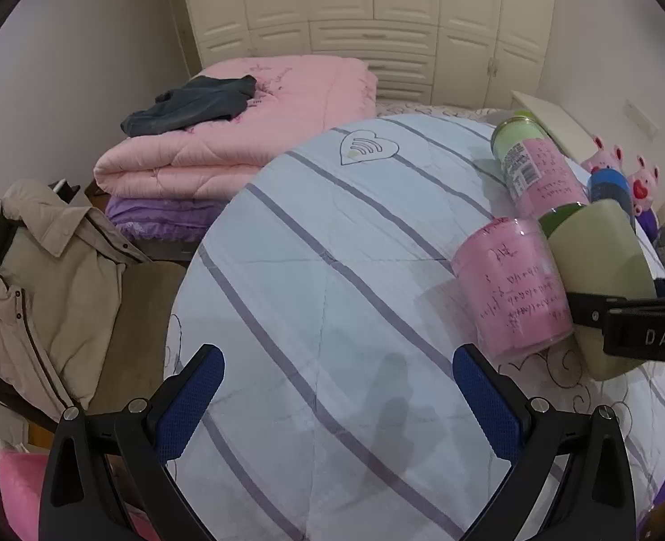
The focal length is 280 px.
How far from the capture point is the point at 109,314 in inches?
18.78

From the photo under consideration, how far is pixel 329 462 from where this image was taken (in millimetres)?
117

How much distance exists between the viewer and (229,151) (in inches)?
24.30

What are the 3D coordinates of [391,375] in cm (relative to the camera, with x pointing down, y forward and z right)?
(5.8, 14.3, 3.2)

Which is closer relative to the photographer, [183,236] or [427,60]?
[183,236]

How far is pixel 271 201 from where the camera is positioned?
22.6 centimetres

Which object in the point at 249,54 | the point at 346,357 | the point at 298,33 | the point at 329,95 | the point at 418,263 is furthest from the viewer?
the point at 249,54

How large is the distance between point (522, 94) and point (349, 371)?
1752 millimetres

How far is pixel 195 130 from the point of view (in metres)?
0.64

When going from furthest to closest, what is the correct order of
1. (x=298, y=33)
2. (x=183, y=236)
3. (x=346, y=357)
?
1. (x=298, y=33)
2. (x=183, y=236)
3. (x=346, y=357)

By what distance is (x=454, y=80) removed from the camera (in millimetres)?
1361

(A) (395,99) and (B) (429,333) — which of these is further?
(A) (395,99)

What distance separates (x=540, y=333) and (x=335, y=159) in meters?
0.23

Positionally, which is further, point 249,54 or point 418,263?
point 249,54

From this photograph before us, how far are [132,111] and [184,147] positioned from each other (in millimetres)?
2380

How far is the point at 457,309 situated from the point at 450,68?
1.87 meters

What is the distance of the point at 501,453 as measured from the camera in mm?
60

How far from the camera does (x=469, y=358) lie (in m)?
0.09

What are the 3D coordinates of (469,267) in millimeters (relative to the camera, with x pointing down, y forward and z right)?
(-2, 137, 74)

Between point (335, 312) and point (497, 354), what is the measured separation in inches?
3.86

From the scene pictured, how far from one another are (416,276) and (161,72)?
3.46 metres

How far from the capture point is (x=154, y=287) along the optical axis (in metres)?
0.53

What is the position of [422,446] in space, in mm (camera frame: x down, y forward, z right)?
(92, 118, 46)
